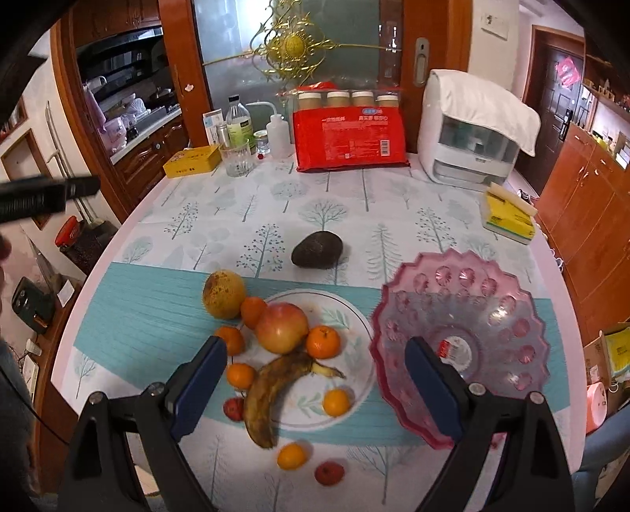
Is the point at <270, 470> out past 110 millimetres from the camera? (yes/no)
=> yes
How far from the camera would you say the point at <360, 202> is? Say it as you would aloud.
=> four hundred ninety millimetres
How far off is the point at <369, 311> from the point at <360, 202>? Say it as you would aloud.
=> two hundred fifty-three millimetres
is the point at <319, 289> closer than 180 millimetres to the camera
(yes/no)
=> no
